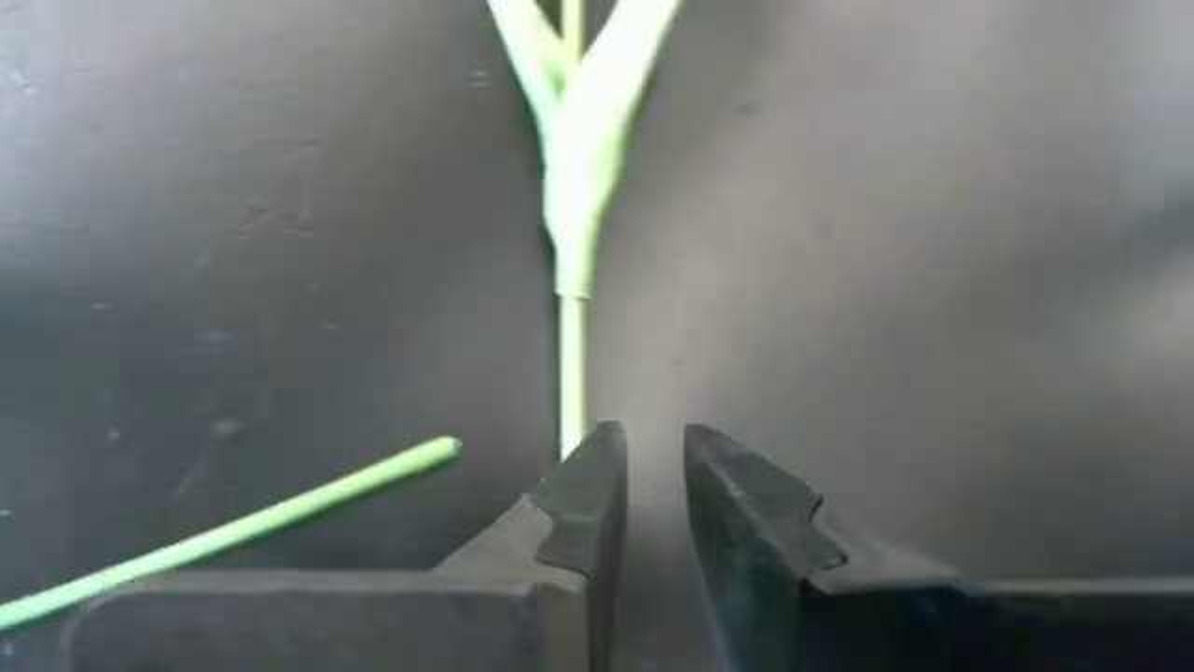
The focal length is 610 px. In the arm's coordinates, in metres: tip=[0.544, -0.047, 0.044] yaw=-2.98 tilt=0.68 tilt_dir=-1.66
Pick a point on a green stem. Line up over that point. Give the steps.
Green stem: pixel (437, 450)
Where the gripper would land: (614, 467)
Gap right in the image ≈ -0.041 m
Gap up in the image ≈ 0.003 m
Image right, in the arm's axes = (cos(yaw), sin(yaw)) = (cos(-2.98), sin(-2.98)) = (-0.987, -0.161)
Image up, in the arm's axes = (-sin(yaw), cos(yaw)) = (0.161, -0.987)
Move = gap right * image right + gap up * image up = -0.041 * (-0.987, -0.161) + 0.003 * (0.161, -0.987) = (0.041, 0.004) m
Goal = tip + move = (0.544, -0.047) + (0.041, 0.004) = (0.585, -0.043) m
Distance to move = sqrt(0.041^2 + 0.004^2) = 0.041 m
Lined up before the move (within 0.02 m)? 0.041 >= 0.02, so no
